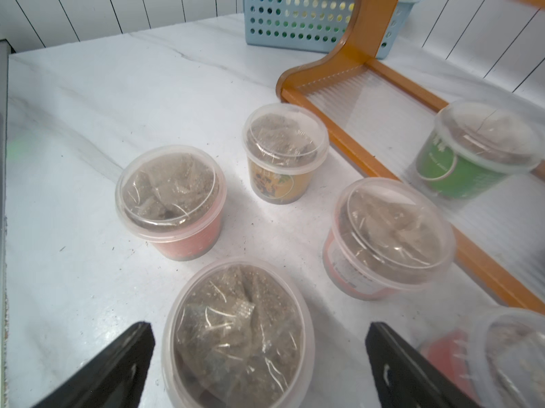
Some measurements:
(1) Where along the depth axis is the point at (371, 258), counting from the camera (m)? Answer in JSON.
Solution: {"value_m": 0.151}
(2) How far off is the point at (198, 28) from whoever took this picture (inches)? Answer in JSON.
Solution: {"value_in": 18.9}
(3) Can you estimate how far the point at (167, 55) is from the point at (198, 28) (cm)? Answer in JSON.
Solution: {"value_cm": 12.8}
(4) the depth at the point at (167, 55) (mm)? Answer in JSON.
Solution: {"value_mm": 403}
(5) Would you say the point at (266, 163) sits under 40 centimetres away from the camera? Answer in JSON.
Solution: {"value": true}
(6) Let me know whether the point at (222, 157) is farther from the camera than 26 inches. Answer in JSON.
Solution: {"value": false}
